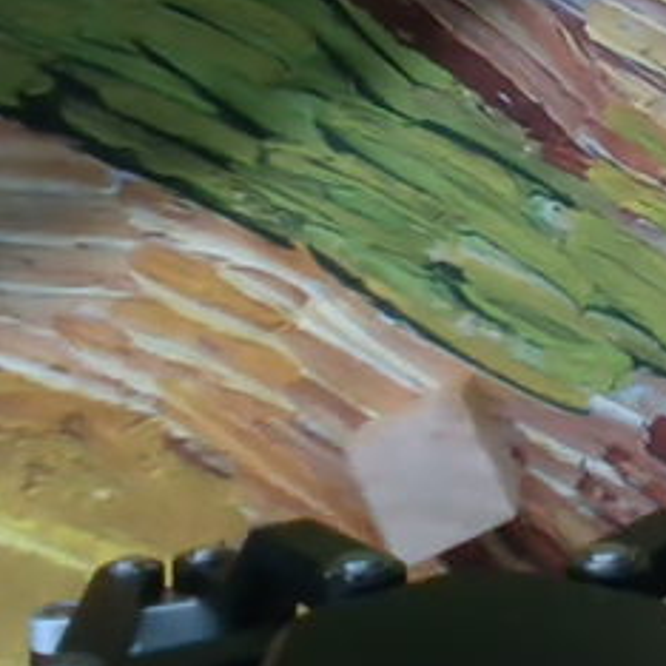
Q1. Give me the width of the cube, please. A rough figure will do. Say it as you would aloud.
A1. Three centimetres.

